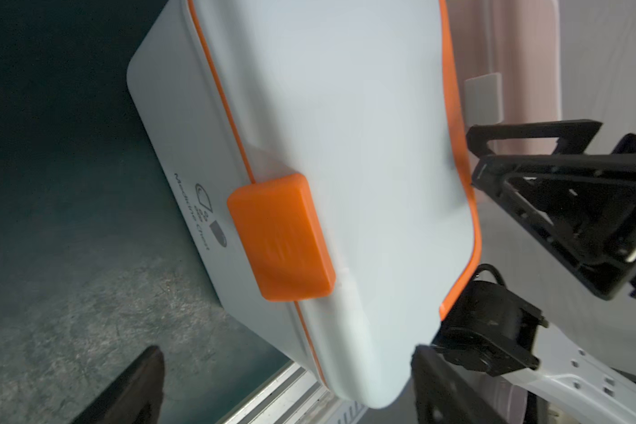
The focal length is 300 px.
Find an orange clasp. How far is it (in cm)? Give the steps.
Pixel: (280, 235)
Opposite edges: (264, 181), (299, 300)
Size in pixels = sqrt((299 - 264)^2 + (300 - 181)^2) = 124 px
Actual size: about 5.1 cm
Distance from the camera = focal length * actual size / size in pixels = 300 * 5.1 / 124 = 12.3 cm
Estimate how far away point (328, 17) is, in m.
0.12
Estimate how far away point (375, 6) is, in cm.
13.9
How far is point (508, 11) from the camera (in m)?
0.28
